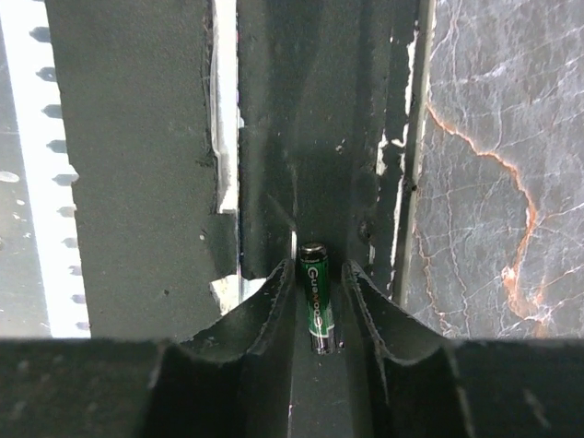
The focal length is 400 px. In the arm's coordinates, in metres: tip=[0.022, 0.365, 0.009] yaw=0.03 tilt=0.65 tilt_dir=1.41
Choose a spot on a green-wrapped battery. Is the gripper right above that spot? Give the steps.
Green-wrapped battery: pixel (316, 297)
Spot straight below the gripper: (318, 267)
Error right in the image ≈ -0.002 m
Error up in the image ≈ -0.010 m
Image right, in the arm's axes = (cos(yaw), sin(yaw)) = (cos(0.03), sin(0.03)) = (1.000, 0.030)
Image up, in the arm's axes = (-sin(yaw), cos(yaw)) = (-0.030, 1.000)
Move = error right × image right + error up × image up = -0.002 × (1.000, 0.030) + (-0.010) × (-0.030, 1.000) = (-0.002, -0.010) m
Target = tip + move = (0.022, 0.365) + (-0.002, -0.010) = (0.020, 0.355) m
Distance to move = √((-0.002)² + (-0.010)²) = 0.010 m
Lined up (within 0.02 m)? 0.010 < 0.02, so yes
